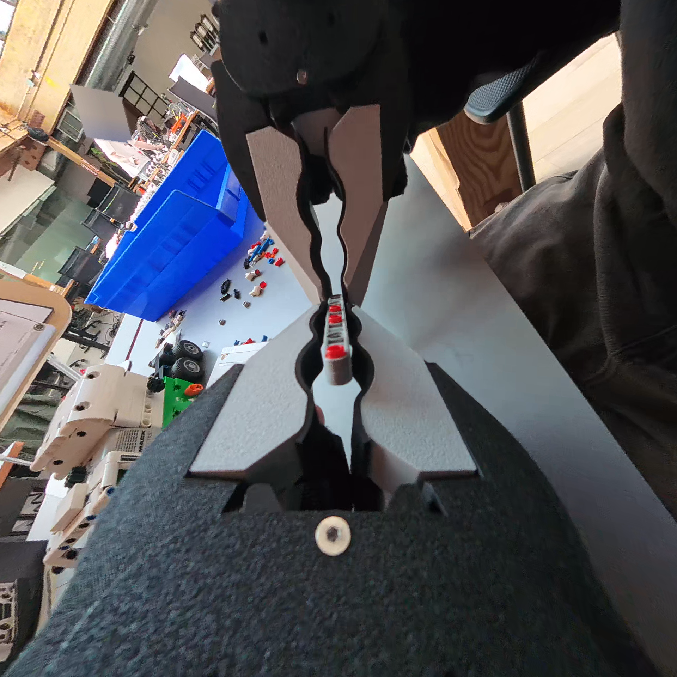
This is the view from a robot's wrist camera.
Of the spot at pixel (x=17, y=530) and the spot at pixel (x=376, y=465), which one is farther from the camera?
spot at pixel (x=17, y=530)
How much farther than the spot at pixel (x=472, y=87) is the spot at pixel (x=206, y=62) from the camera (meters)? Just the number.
2.96
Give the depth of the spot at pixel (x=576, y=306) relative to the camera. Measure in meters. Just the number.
0.26
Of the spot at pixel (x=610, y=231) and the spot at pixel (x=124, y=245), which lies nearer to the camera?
spot at pixel (x=610, y=231)
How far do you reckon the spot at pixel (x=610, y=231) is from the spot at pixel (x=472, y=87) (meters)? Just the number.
0.17
